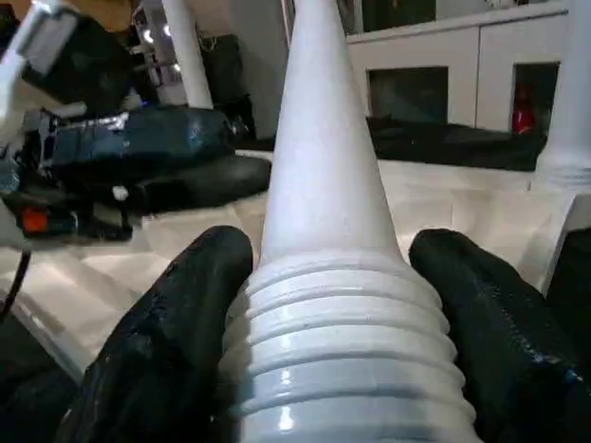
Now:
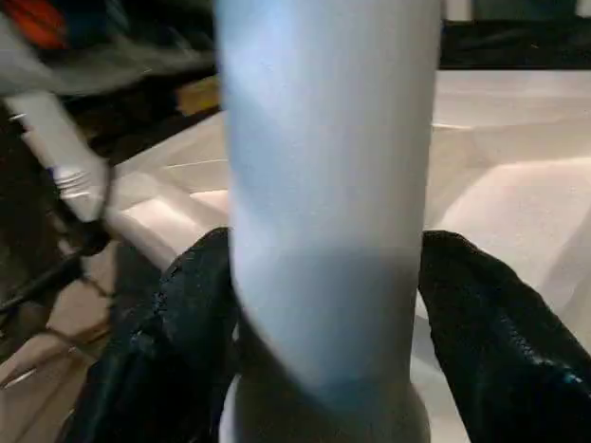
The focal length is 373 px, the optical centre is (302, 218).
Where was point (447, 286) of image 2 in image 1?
on the gripper
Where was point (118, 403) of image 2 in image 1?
on the gripper
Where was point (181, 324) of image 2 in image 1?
on the gripper
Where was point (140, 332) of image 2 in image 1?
on the gripper
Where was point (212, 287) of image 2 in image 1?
on the gripper
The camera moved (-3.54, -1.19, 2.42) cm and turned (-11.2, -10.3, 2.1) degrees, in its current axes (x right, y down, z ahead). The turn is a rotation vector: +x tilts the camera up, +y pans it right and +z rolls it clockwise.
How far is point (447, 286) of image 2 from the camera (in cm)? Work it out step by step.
Same point in image 1: it moves with the camera, so can't triangulate
Depth: about 8.1 cm
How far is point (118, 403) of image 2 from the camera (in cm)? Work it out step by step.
Same point in image 1: it moves with the camera, so can't triangulate
Depth: about 5.5 cm
